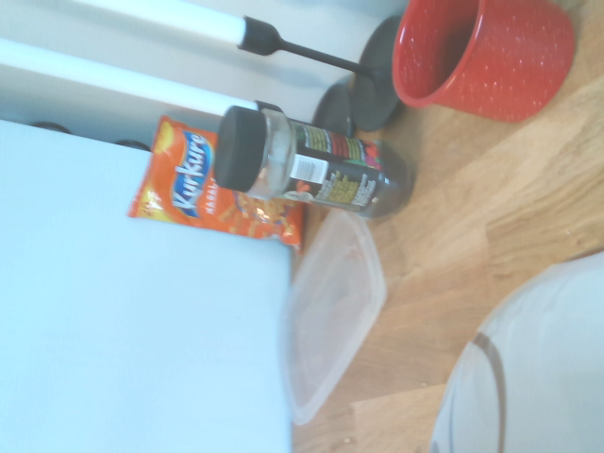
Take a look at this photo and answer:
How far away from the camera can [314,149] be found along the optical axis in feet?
1.454

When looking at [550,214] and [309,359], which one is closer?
[550,214]

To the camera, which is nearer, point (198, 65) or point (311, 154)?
point (311, 154)

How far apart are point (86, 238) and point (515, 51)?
528 millimetres

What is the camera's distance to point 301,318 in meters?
0.637

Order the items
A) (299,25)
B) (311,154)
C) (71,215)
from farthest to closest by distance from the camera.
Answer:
(71,215) > (299,25) > (311,154)

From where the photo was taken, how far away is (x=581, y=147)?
0.326 metres

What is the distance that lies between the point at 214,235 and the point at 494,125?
43.5 centimetres

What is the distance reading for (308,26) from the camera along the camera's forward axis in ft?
1.915

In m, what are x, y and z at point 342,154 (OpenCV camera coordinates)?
(0.031, -0.053, 0.453)

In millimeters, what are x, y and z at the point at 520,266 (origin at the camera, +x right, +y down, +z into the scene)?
(134, 28, 357)

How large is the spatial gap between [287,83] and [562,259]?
407mm

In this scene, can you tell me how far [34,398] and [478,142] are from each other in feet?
1.621

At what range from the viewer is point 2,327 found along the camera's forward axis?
60.2 centimetres

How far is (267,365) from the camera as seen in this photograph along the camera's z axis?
0.693 metres

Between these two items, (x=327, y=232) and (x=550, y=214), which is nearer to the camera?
(x=550, y=214)

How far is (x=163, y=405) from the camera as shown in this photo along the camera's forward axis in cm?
63.0

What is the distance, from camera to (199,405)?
644mm

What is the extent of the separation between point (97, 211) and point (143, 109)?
0.142 metres

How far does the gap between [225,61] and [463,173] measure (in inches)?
12.56

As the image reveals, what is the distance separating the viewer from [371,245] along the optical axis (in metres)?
0.504

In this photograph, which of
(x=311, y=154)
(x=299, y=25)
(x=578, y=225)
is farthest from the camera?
(x=299, y=25)

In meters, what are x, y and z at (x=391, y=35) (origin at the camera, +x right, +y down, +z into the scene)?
(0.081, -0.173, 0.535)
